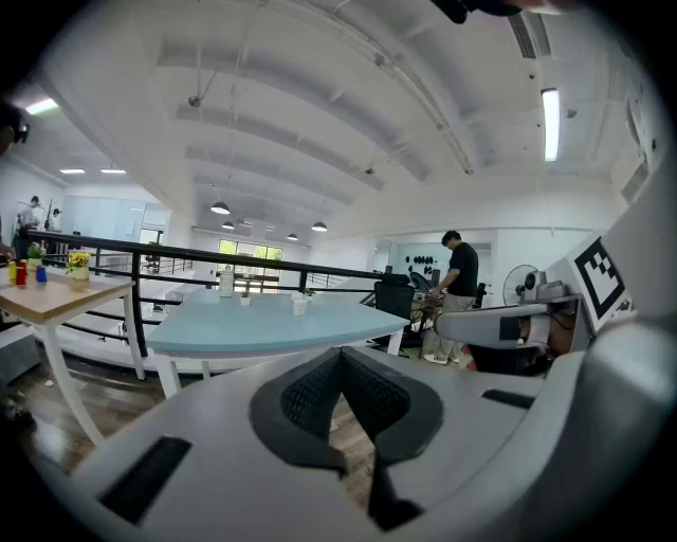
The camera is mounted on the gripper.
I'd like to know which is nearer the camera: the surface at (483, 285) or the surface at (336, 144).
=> surface at (336, 144)
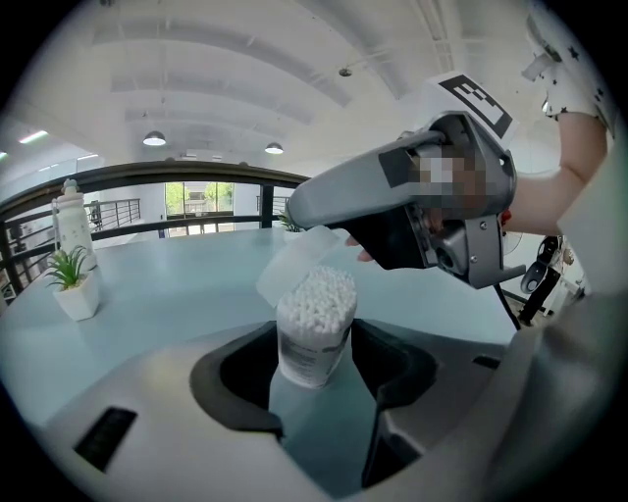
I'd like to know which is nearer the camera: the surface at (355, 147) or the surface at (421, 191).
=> surface at (421, 191)
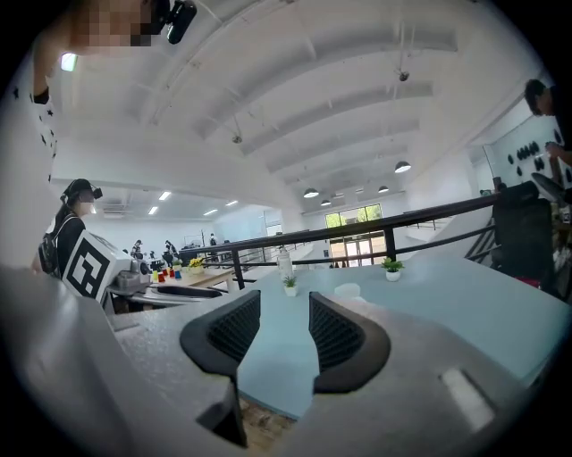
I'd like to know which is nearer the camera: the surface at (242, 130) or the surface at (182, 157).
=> surface at (182, 157)
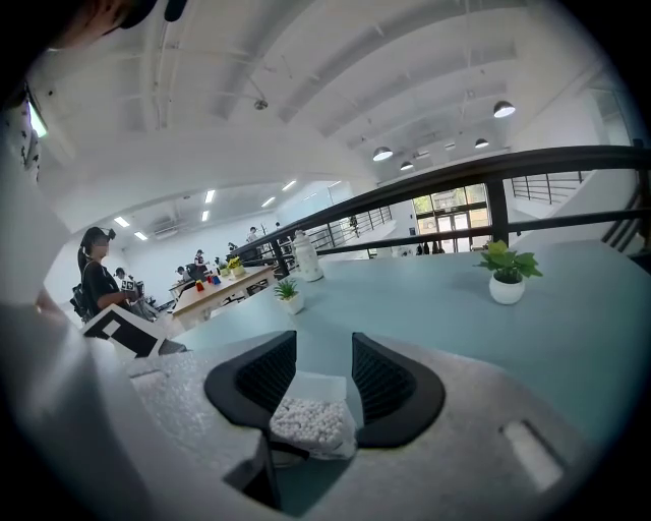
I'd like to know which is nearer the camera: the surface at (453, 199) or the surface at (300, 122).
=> surface at (300, 122)
